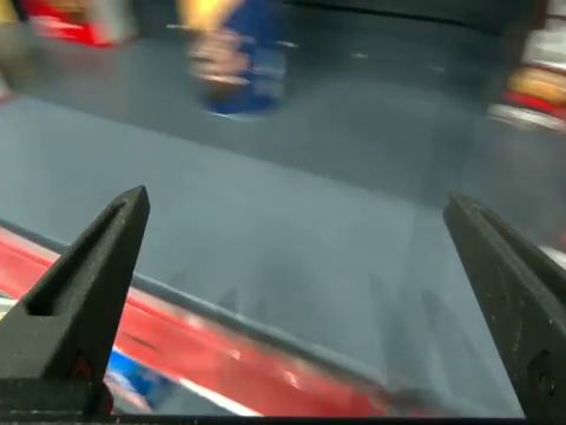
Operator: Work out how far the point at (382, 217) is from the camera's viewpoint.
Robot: ~24.9 centimeters.
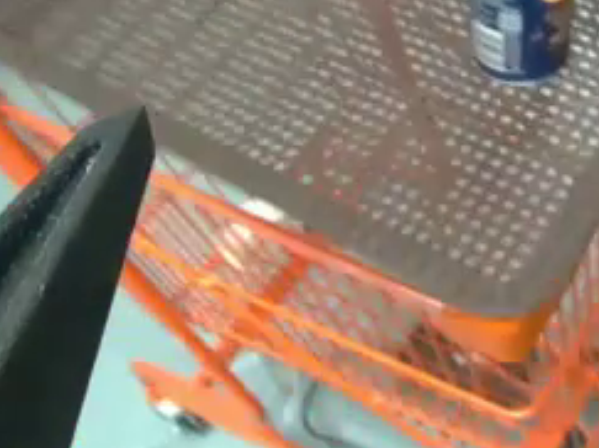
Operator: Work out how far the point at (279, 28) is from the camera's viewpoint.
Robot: ~61.2 centimeters.
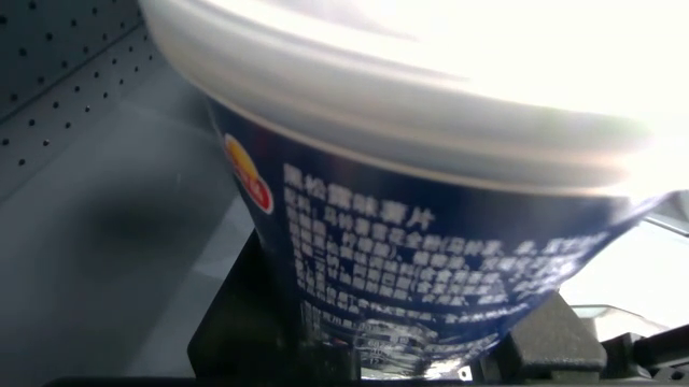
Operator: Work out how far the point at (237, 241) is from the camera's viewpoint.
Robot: ~29.3 centimeters.
